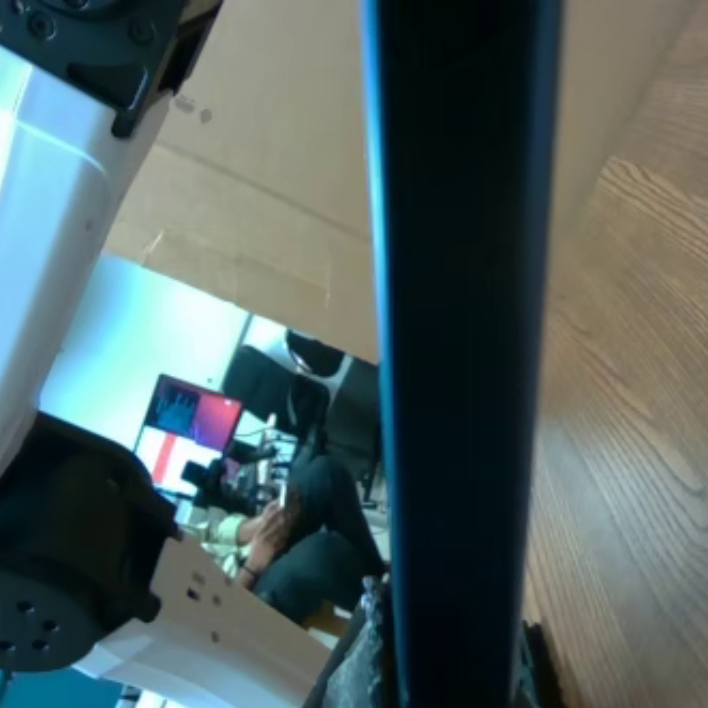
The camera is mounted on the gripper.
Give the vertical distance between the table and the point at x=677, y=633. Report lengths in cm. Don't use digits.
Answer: Zero centimetres
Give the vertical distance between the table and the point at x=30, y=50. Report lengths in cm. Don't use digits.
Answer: Forty-one centimetres
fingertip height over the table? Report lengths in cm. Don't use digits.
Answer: Twenty-nine centimetres
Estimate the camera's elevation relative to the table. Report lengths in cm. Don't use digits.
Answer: Thirty-three centimetres
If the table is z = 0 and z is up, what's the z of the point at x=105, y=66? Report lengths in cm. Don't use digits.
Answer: Thirty-nine centimetres
